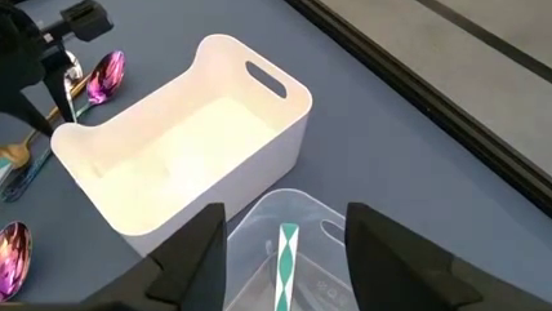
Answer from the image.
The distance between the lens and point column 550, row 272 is 13.8 inches.
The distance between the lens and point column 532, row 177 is 15.4 inches.
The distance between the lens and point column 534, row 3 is 79.2 inches.
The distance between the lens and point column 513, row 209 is 15.2 inches.
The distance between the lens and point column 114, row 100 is 18.6 inches.
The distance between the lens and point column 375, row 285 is 3.5 inches.
